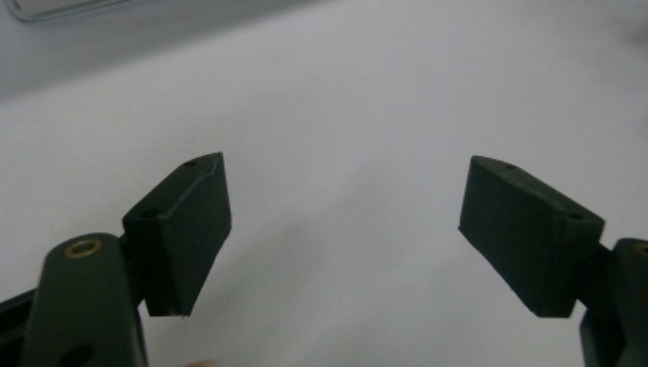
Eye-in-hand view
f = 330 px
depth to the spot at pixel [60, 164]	0.139 m
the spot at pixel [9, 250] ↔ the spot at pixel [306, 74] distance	0.151 m
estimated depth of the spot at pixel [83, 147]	0.144 m
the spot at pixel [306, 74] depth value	0.187 m
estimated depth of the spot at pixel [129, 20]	0.183 m
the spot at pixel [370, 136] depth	0.174 m
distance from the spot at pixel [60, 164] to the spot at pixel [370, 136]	0.141 m
